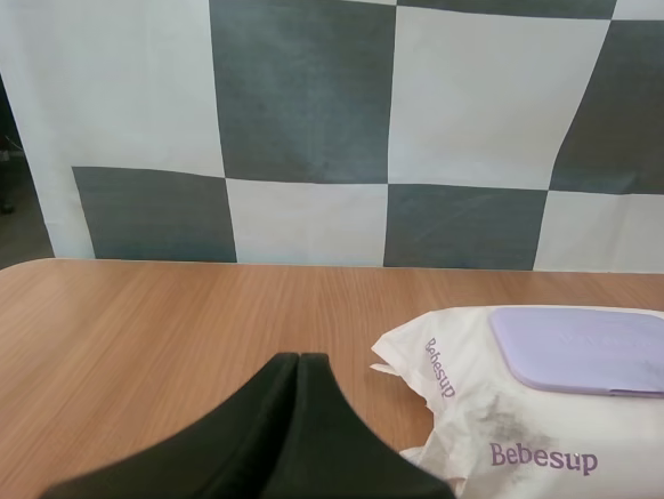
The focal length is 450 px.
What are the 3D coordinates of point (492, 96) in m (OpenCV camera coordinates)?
(0.135, -0.129, 0.370)

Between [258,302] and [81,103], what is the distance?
24.1cm

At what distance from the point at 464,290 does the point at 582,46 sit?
0.222 meters

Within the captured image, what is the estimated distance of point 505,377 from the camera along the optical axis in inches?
8.40

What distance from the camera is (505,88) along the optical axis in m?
0.362

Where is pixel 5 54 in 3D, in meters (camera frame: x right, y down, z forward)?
(-0.283, -0.169, 0.393)

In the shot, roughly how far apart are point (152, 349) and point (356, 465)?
322mm

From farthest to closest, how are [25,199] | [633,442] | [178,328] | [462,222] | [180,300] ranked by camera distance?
[25,199]
[462,222]
[180,300]
[178,328]
[633,442]

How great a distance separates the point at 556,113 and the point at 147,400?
1.269 feet

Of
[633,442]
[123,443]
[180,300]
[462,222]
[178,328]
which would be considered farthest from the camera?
[462,222]

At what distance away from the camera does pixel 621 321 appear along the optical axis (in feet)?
0.817

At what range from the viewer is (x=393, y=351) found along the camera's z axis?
28.0 cm

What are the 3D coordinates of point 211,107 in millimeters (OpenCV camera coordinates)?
(-106, -125, 396)

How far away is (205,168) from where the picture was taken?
16.67 inches

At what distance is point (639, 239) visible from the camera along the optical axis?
16.86 inches

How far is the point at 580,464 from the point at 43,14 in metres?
0.486

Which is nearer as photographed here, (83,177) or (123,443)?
(123,443)

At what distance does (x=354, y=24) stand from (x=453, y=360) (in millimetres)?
278

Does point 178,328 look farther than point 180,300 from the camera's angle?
No

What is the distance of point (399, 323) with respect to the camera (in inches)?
14.72

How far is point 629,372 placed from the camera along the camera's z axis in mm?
210

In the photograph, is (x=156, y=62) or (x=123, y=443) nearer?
(x=123, y=443)

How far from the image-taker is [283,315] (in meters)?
0.384
